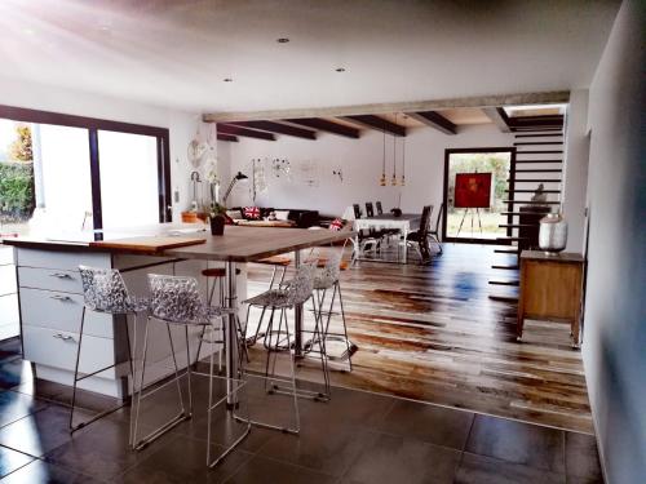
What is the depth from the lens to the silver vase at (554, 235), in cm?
445.7
